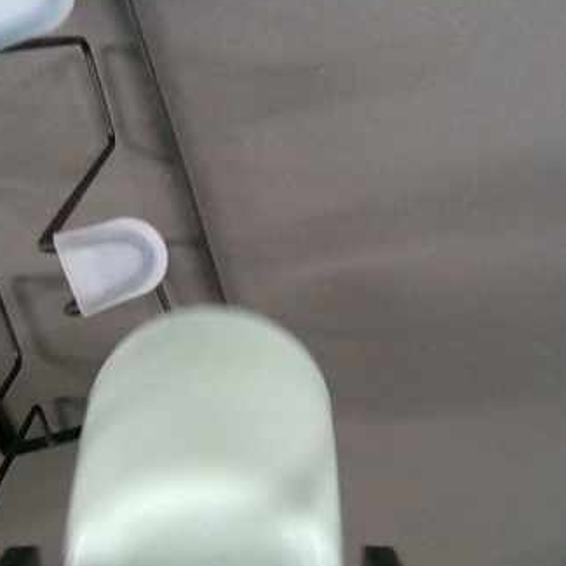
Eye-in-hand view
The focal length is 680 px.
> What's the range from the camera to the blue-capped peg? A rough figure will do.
16 centimetres
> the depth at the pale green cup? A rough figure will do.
12 centimetres
